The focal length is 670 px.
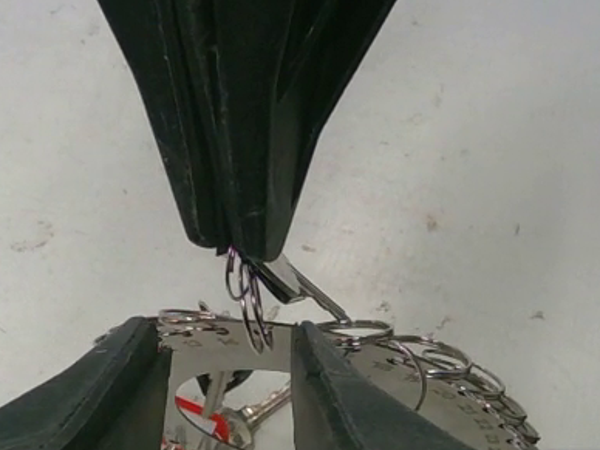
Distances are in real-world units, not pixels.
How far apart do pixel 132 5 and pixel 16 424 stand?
0.210ft

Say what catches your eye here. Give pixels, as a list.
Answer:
- keyring (447, 401)
- tiny key (310, 291)

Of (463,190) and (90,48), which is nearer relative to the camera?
(463,190)

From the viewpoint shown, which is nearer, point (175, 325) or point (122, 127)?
point (175, 325)

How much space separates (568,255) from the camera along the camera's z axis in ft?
1.12

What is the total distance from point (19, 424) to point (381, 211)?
296 millimetres

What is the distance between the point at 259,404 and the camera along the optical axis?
11.85 inches

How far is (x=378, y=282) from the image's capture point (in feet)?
1.11

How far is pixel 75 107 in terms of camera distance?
432 millimetres

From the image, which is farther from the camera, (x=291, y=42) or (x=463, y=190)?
(x=463, y=190)

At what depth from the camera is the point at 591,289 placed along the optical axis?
33.0 centimetres

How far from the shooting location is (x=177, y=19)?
103 millimetres

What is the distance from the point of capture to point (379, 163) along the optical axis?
0.39 metres

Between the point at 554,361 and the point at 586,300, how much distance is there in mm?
38

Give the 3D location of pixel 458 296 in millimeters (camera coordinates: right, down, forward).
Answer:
(76, 35, 332)

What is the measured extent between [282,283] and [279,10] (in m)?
0.07

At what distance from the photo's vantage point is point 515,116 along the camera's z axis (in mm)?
402

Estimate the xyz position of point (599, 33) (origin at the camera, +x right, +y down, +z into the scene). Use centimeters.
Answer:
(18.8, -12.0, 44.2)
